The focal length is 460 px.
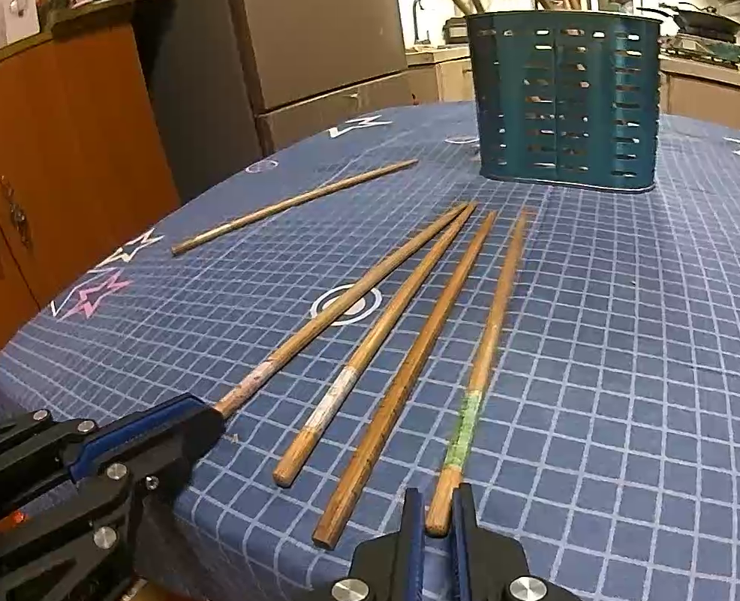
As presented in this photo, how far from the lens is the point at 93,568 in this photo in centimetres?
8.8

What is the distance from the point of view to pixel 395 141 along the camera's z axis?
541 millimetres

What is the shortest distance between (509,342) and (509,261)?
70mm

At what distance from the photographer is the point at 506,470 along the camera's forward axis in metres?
0.131

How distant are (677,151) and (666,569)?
471 mm

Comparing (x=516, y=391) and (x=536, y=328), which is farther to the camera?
(x=536, y=328)

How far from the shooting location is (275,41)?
32.44 inches

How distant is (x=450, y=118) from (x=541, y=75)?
34.7 centimetres

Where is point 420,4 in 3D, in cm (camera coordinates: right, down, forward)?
(22.0, -176.0, 230.0)

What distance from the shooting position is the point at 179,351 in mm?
233

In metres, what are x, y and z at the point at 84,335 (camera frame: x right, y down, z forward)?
(-0.206, 0.016, 0.286)

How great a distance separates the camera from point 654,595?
0.083m

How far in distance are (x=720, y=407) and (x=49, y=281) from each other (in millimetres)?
967

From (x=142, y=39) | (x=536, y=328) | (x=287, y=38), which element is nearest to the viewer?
(x=536, y=328)

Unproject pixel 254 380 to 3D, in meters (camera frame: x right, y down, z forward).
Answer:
(-0.050, 0.033, 0.192)

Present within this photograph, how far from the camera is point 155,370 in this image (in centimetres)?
22.3

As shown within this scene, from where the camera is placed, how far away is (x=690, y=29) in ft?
4.714

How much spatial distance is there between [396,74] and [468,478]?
1.254 m

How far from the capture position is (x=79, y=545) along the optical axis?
0.311ft

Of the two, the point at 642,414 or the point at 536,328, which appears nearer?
the point at 642,414

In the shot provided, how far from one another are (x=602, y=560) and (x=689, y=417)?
0.219ft

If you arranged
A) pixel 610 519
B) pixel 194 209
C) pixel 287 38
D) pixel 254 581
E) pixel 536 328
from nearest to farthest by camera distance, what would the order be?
pixel 610 519
pixel 254 581
pixel 536 328
pixel 194 209
pixel 287 38

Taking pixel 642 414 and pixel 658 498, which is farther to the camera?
pixel 642 414
